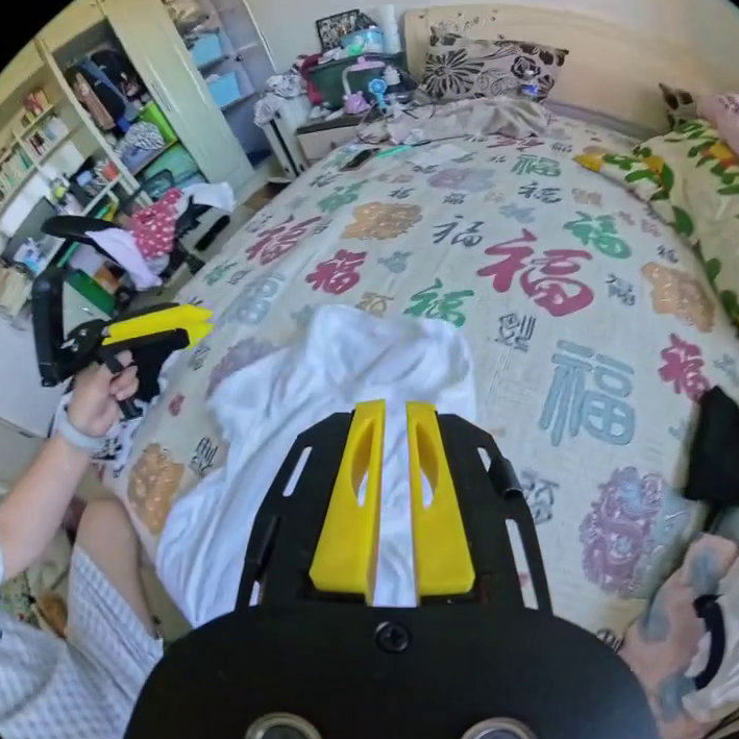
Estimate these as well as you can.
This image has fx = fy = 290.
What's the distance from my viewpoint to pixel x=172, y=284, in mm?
1996 mm
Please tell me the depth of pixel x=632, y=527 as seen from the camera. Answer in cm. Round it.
24 cm
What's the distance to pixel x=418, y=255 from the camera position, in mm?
576 mm
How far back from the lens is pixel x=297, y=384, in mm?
490 mm
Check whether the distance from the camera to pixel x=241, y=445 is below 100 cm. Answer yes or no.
Yes
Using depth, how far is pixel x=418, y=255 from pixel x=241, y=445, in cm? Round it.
49 cm
